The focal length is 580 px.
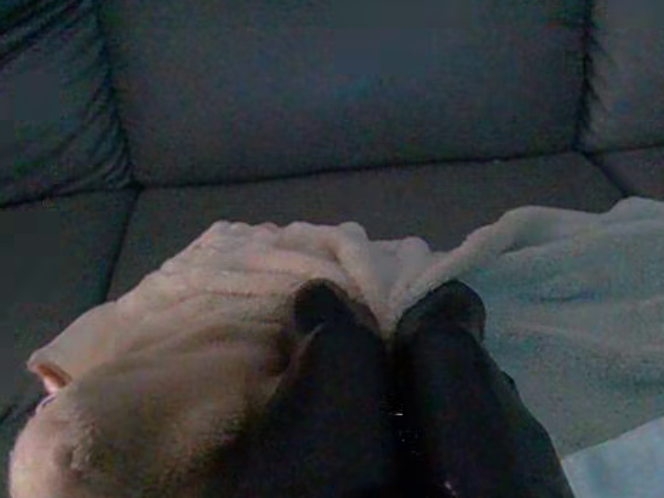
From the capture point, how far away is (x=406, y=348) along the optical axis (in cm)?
8.1

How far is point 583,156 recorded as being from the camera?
27.31 inches

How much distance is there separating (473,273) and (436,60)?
1.919 ft

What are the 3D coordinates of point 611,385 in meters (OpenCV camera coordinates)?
(0.050, 0.025, 0.102)

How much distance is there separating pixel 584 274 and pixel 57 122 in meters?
0.646

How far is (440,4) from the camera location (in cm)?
63.5

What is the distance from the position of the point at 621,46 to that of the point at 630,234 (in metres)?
0.639

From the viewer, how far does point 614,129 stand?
68.8 cm

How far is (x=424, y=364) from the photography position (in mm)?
74

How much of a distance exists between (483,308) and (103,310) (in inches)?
3.19

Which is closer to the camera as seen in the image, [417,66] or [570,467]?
[570,467]

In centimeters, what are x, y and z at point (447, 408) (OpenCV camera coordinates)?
(1.3, 1.8, 6.4)

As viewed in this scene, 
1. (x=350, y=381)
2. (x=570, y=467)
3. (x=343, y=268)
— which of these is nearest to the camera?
(x=350, y=381)

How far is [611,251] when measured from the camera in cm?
12.3

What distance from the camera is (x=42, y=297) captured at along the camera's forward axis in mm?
545

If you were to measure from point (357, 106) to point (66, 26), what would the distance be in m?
0.320

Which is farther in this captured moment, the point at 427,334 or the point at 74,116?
the point at 74,116

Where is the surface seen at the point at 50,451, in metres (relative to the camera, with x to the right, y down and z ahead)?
(-0.031, 0.022, 0.063)

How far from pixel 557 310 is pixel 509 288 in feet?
0.040

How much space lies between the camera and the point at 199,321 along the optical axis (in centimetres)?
10.8

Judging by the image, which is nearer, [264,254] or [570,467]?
[570,467]

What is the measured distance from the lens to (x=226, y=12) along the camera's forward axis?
0.633 metres

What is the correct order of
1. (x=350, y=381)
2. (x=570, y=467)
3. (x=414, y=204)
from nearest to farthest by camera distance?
(x=350, y=381)
(x=570, y=467)
(x=414, y=204)
